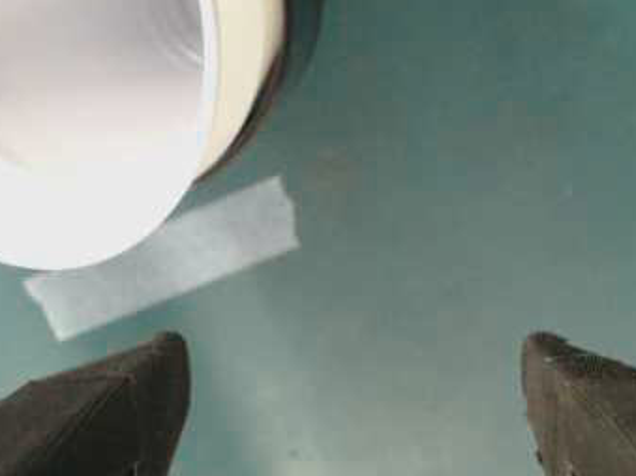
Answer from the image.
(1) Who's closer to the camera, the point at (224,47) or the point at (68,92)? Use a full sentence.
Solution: Weighing the point at (224,47) against the point at (68,92) for camera distance, the nearer is the point at (224,47).
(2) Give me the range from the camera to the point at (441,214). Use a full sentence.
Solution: Seen from the camera, the point at (441,214) lies at a depth of 28.8 centimetres.
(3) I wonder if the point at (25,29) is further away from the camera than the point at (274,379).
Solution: no
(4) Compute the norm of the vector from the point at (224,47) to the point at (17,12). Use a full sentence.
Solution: As the crow flies, the point at (224,47) to the point at (17,12) is 6.9 centimetres.
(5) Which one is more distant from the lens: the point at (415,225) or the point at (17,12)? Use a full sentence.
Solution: As for the point at (415,225) and the point at (17,12), the farther away is the point at (415,225).
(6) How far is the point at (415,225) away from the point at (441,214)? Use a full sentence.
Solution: A string stretched from the point at (415,225) to the point at (441,214) would measure 0.7 centimetres.
